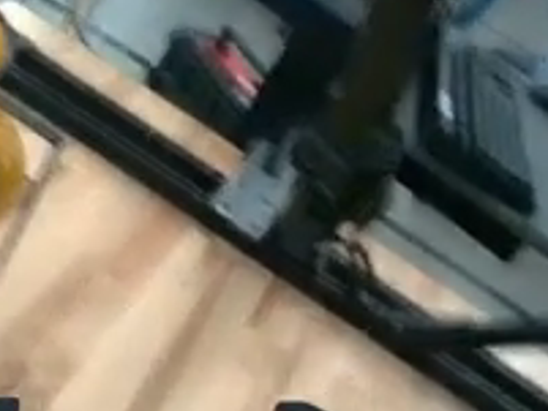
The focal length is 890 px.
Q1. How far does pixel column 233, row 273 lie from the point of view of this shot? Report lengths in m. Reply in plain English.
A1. Roughly 0.888m.

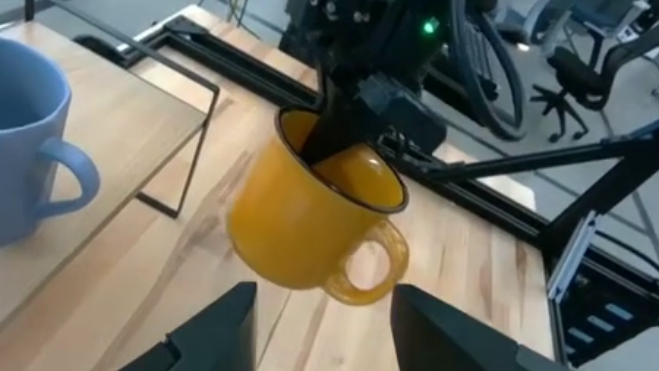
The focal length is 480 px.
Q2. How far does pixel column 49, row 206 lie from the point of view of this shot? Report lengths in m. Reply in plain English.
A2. Roughly 0.285m.

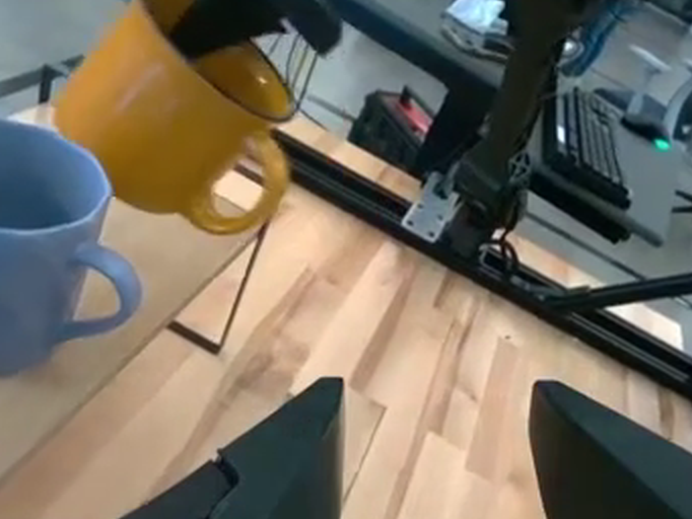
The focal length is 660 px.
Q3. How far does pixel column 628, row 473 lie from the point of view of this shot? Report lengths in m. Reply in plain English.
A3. Roughly 0.070m.

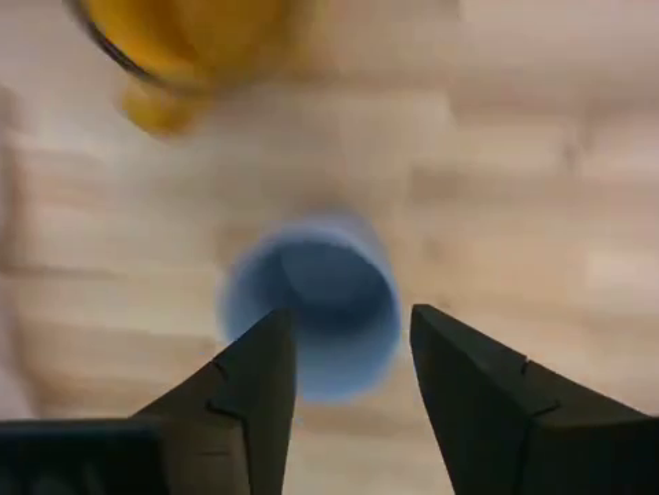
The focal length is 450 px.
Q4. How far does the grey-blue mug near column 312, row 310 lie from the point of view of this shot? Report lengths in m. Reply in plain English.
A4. Roughly 0.281m.

